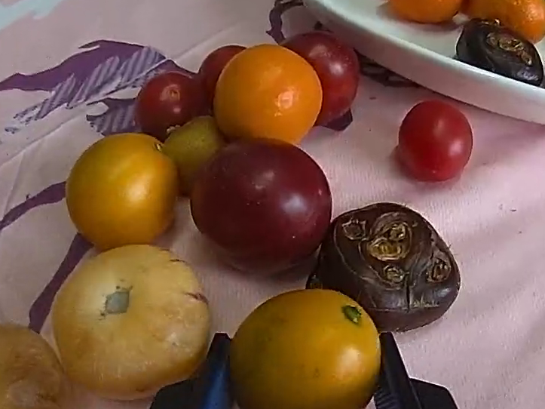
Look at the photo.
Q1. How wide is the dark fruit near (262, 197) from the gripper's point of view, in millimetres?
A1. 37

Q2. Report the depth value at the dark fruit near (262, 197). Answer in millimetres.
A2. 124

